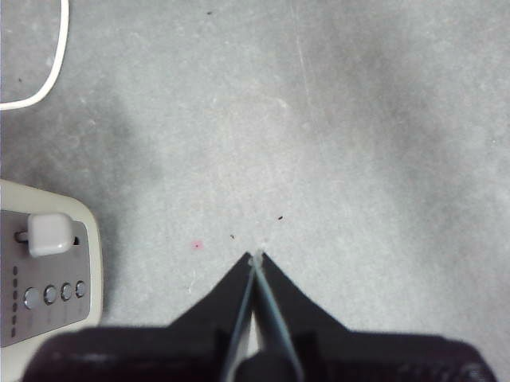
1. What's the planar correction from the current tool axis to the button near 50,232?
Left by 13.8 centimetres, down by 3.9 centimetres.
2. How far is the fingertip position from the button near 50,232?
17.2 centimetres.
